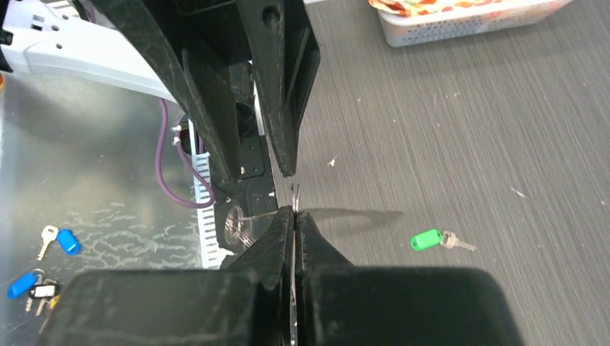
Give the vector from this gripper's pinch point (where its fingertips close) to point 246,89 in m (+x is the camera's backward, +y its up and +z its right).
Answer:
(-0.262, 0.133, -0.069)

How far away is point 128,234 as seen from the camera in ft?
1.615

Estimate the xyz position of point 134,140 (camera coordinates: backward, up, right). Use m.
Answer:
(-0.535, 0.063, -0.289)

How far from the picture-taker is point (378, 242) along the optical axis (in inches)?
18.65

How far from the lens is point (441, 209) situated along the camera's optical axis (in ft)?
1.579

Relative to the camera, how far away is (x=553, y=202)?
475mm

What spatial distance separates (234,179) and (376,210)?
1.148ft

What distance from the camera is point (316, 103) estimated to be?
0.537m

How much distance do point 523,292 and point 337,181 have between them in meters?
0.314

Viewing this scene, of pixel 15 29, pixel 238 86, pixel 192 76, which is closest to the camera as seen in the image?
pixel 192 76

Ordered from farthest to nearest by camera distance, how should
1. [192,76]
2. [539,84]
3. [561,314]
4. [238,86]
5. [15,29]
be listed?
1. [539,84]
2. [561,314]
3. [238,86]
4. [15,29]
5. [192,76]

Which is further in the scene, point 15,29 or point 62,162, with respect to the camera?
point 62,162

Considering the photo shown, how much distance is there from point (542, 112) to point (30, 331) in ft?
2.877

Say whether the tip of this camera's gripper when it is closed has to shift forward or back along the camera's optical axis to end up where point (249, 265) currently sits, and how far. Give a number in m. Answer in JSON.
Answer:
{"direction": "back", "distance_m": 0.069}

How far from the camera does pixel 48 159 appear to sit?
0.533 meters

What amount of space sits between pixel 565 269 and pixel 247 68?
53.7cm

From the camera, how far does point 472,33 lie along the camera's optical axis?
1.796 feet

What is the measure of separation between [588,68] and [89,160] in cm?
87.0

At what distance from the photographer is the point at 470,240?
46.7cm

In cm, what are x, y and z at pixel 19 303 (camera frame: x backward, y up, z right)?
(-47.3, -19.4, -43.2)

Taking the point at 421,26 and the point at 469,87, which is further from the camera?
the point at 469,87

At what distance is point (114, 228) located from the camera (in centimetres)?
49.6

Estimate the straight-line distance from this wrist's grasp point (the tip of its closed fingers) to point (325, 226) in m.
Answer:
0.341

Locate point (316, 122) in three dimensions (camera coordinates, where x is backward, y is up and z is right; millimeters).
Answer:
(-528, 91, 27)

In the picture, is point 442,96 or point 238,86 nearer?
point 238,86

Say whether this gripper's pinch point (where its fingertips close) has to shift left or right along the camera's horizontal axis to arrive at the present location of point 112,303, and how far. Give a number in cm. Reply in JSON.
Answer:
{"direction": "left", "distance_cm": 1.7}

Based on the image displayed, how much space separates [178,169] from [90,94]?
0.229 metres
